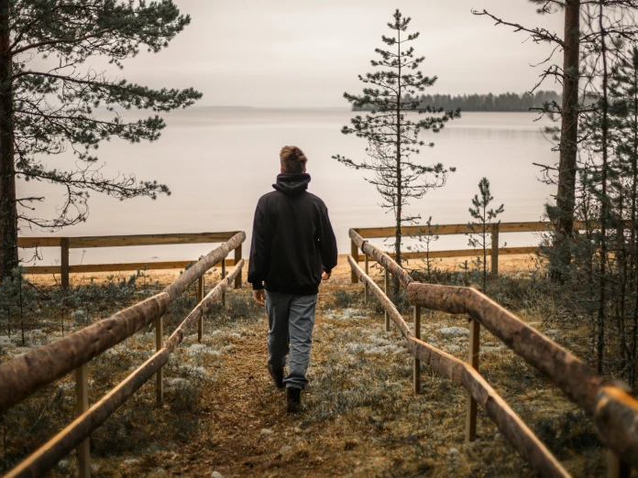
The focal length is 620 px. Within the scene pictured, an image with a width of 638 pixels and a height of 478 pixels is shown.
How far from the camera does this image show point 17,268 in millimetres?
8608

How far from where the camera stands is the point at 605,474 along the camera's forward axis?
3.14 meters

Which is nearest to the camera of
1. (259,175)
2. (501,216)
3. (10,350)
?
(10,350)

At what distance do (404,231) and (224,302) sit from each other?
15.8 ft

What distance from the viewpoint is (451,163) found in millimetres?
76664

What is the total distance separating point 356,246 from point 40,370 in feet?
35.1

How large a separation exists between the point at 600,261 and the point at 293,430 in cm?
292

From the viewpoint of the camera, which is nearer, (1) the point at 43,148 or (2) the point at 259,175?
(1) the point at 43,148

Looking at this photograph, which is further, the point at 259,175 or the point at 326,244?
the point at 259,175

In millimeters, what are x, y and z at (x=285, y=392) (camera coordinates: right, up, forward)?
(-330, -1517, 6084)

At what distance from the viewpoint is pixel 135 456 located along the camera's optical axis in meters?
4.43

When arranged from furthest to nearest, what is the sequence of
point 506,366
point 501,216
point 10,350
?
1. point 501,216
2. point 10,350
3. point 506,366

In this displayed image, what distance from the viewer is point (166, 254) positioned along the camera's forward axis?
987 inches

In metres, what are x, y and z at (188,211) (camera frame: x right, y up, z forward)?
(-8.74, 1.87, 41.27)

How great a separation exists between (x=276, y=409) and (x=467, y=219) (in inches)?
1268

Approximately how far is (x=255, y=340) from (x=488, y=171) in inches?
2487

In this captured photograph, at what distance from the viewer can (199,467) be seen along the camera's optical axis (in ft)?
14.4

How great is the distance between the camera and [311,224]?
558cm

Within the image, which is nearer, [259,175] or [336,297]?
[336,297]

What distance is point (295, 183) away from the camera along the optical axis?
5.60 meters

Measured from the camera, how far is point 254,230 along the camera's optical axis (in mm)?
5507

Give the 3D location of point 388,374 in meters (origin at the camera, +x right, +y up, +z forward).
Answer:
(0.71, -1.38, 6.28)

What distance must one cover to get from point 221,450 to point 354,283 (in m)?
9.38
